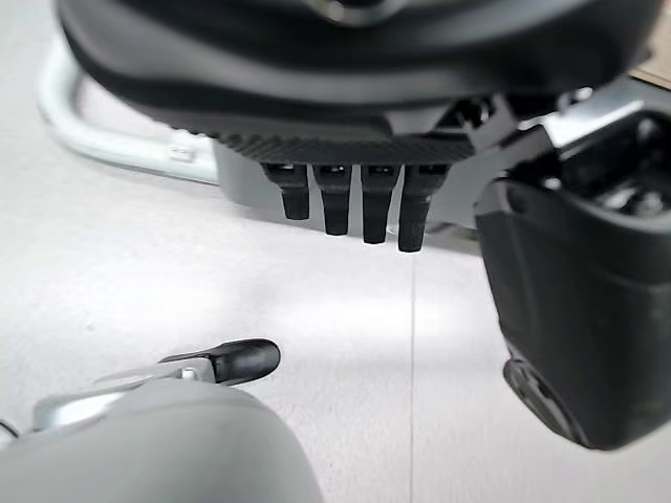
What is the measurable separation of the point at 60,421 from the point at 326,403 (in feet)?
1.286

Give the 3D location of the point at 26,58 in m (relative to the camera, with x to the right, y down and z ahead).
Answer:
(-0.527, -0.329, 0.499)

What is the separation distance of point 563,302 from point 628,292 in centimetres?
1.1

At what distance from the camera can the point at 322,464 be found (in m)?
0.534

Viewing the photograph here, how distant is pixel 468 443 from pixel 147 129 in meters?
0.819

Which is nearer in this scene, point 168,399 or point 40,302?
point 168,399

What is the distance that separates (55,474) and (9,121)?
0.589m

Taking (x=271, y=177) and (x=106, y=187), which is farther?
(x=106, y=187)

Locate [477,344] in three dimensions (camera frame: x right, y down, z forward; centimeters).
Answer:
(26.2, 17.2, 66.6)

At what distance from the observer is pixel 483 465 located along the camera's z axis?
61.8 cm

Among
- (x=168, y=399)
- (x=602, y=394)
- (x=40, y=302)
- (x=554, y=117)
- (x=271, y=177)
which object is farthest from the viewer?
(x=40, y=302)

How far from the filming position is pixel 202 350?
520 mm

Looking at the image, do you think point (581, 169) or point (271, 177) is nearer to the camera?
point (581, 169)

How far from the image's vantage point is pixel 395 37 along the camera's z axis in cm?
4.8

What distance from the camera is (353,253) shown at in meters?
0.621

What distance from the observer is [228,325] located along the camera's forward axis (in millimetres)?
535

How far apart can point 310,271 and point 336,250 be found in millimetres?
64

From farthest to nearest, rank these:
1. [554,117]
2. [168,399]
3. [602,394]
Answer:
1. [168,399]
2. [602,394]
3. [554,117]

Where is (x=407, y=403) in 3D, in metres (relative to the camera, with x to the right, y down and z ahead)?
(0.103, 0.267, 0.596)

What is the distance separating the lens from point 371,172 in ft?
0.340

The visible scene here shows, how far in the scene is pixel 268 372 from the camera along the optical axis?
1.718 ft

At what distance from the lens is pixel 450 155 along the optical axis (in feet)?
0.247

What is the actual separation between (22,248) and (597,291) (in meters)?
0.673
